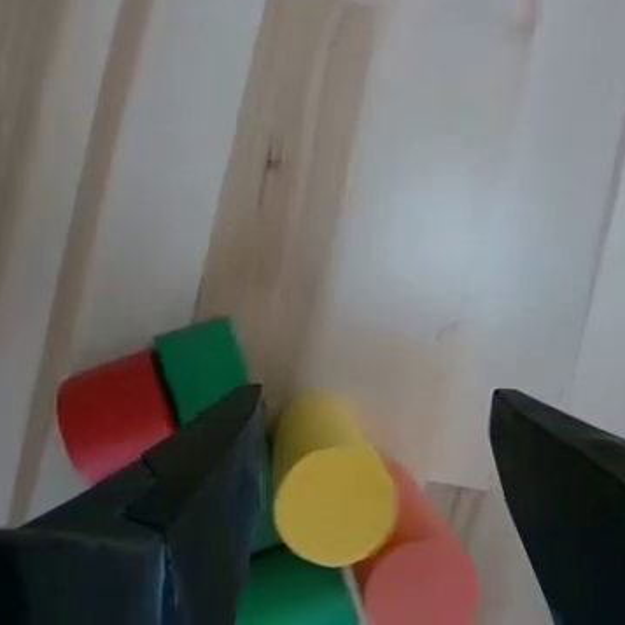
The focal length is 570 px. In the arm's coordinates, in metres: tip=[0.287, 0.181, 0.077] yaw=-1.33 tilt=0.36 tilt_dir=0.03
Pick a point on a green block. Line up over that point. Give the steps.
Green block: at (294, 592)
Spot straight below the gripper: (339, 365)
Offset right in the image ≈ -0.015 m
Offset up in the image ≈ -0.066 m
Image right, in the arm's axes = (cos(yaw), sin(yaw)) = (cos(-1.33), sin(-1.33)) = (0.238, -0.971)
Image up, in the arm's axes = (-sin(yaw), cos(yaw)) = (0.971, 0.238)
Move = offset right · image right + offset up · image up = -0.015 · (0.238, -0.971) + (-0.066) · (0.971, 0.238) = (-0.068, -0.001) m
Goal = tip + move = (0.287, 0.181) + (-0.068, -0.001) = (0.219, 0.180) m
Distance to move = √((-0.068)² + (-0.001)²) = 0.068 m
Lined up before the move (within 0.02 m)? 0.068 ≥ 0.02, so no
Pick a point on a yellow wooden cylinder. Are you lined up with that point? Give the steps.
Yellow wooden cylinder: at (338, 494)
Spot straight below the gripper: (339, 365)
Offset right in the image ≈ -0.005 m
Offset up in the image ≈ -0.025 m
Image right, in the arm's axes = (cos(yaw), sin(yaw)) = (cos(-1.33), sin(-1.33)) = (0.238, -0.971)
Image up, in the arm's axes = (-sin(yaw), cos(yaw)) = (0.971, 0.238)
Move = offset right · image right + offset up · image up = -0.005 · (0.238, -0.971) + (-0.025) · (0.971, 0.238) = (-0.025, -0.001) m
Goal = tip + move = (0.287, 0.181) + (-0.025, -0.001) = (0.262, 0.180) m
Distance to move = √((-0.025)² + (-0.001)²) = 0.025 m
Lined up (within 0.02 m)? 0.025 ≥ 0.02, so no
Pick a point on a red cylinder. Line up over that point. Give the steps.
Red cylinder: at (112, 403)
Spot straight below the gripper: (339, 365)
Offset right in the image ≈ -0.069 m
Offset up in the image ≈ -0.009 m
Image right, in the arm's axes = (cos(yaw), sin(yaw)) = (cos(-1.33), sin(-1.33)) = (0.238, -0.971)
Image up, in the arm's axes = (-sin(yaw), cos(yaw)) = (0.971, 0.238)
Move = offset right · image right + offset up · image up = -0.069 · (0.238, -0.971) + (-0.009) · (0.971, 0.238) = (-0.025, 0.065) m
Goal = tip + move = (0.287, 0.181) + (-0.025, 0.065) = (0.262, 0.246) m
Distance to move = √((-0.025)² + 0.065²) = 0.070 m
Lined up before the move (within 0.02 m)? 0.070 ≥ 0.02, so no
